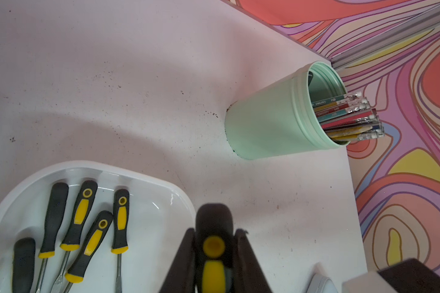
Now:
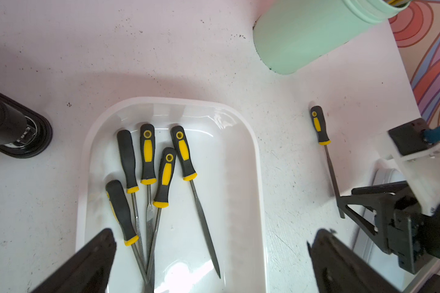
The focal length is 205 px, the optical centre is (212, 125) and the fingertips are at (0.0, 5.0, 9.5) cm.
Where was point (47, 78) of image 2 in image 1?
[0, 106]
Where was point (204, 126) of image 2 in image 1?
[153, 196]
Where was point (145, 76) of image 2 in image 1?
[108, 129]
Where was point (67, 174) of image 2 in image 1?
out of view
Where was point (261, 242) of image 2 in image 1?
out of view
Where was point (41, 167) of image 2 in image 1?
out of view
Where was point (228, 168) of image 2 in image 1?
[164, 247]
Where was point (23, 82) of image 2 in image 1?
out of view
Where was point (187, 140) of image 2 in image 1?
[128, 208]
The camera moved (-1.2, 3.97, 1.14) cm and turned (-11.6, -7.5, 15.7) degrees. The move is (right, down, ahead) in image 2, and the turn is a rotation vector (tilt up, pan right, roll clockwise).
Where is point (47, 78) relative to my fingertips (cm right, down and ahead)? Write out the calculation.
Same point in image 1: (0, 106)
Lens distortion: small
With the camera's turn undone = (0, 106) rotated by (11.6, 7.5, -15.7) degrees = (44, 118)
Shift in y = 118 − 78 = 40 px
Pixels from centre = 118 − 125 = -7 px
Depth = (focal length × move down − pixels from centre × move ahead) ÷ shift = (205 × 3.97 − (-7) × 1.14) ÷ 40 = (813.85 − (-7.98)) ÷ 40 = 821.83 ÷ 40 = 20.5 cm
Right of the camera ≈ -16.6 cm
Down from the camera ≈ -4.4 cm
From the fingertips = (right, down, depth) − fingertips = (-16.6, -4.4, 20.5) − (0.0, 5.0, 9.5) = (-16.6, -9.4, 11.0) cm
Would the fingertips close on that exact spot? no
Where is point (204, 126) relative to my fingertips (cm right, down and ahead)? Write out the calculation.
Same point in image 1: (153, 196)
Lens distortion: small, but non-square pixels can throw off triangulation
Depth ≈ 26.2 cm
Right of the camera = (x − centre x) × depth ÷ focal length = (204 − 212) × 26.2 ÷ 205 = -1.0 cm
Down from the camera = (y − centre y) × depth ÷ focal length = (126 − 125) × 26.2 ÷ 205 = 0.1 cm
From the fingertips = (right, down, depth) − fingertips = (-1.0, 0.1, 26.2) − (0.0, 5.0, 9.5) = (-1.0, -4.9, 16.7) cm
Would the fingertips close on that exact spot? no
